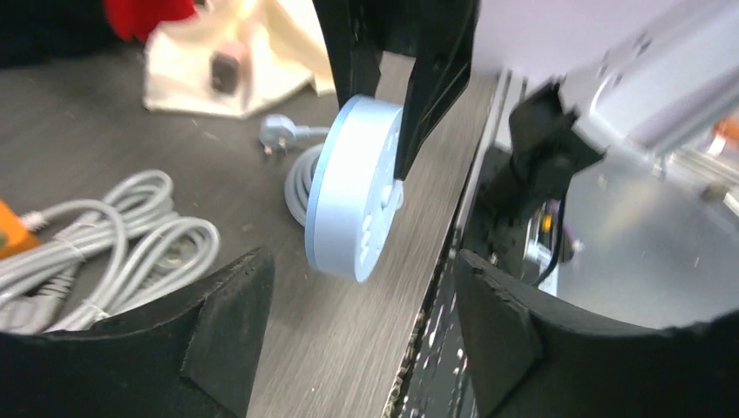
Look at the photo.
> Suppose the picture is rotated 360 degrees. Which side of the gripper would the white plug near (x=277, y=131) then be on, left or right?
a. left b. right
a
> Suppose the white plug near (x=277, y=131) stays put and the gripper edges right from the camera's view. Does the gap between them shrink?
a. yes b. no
b
